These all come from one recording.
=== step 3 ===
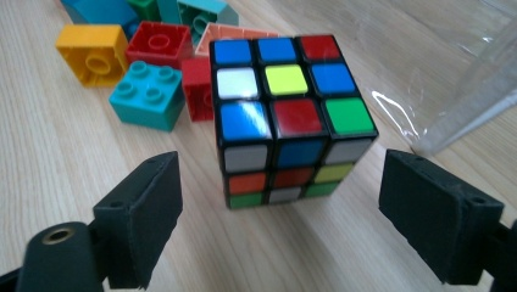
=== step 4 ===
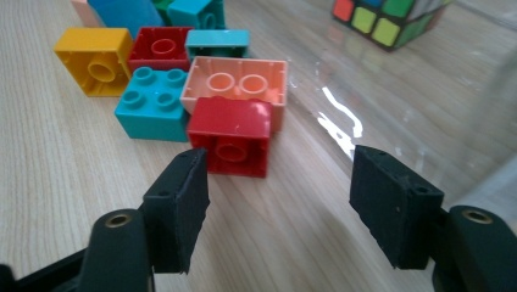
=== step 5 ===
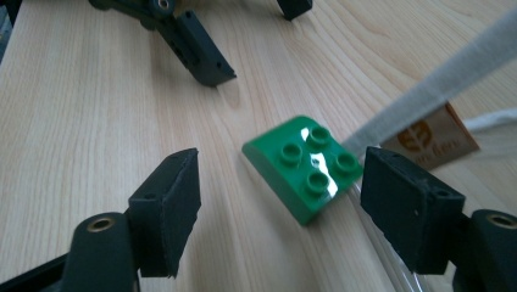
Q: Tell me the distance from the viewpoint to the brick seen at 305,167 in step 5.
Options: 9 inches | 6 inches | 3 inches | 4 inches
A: 4 inches
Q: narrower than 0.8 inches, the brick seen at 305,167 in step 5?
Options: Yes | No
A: No
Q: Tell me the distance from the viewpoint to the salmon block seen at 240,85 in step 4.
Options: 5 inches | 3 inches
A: 5 inches
